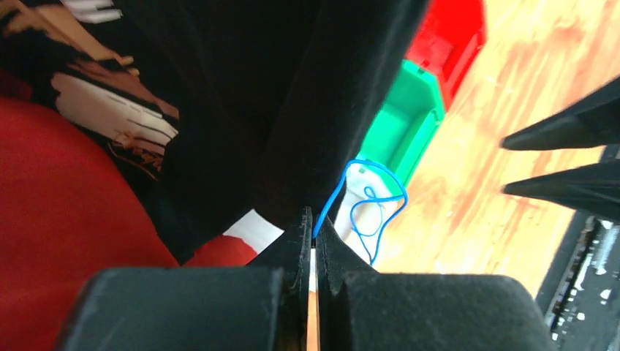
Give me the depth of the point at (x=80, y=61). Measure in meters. That's 0.28 meters.
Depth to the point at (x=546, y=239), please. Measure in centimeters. I'd say 38 centimeters.
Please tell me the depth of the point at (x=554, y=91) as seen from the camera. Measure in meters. Roughly 0.42 meters from the viewpoint.
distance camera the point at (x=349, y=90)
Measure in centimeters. Roughly 10 centimeters from the viewpoint.
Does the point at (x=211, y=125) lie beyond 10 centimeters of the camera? Yes
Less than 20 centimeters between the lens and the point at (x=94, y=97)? No
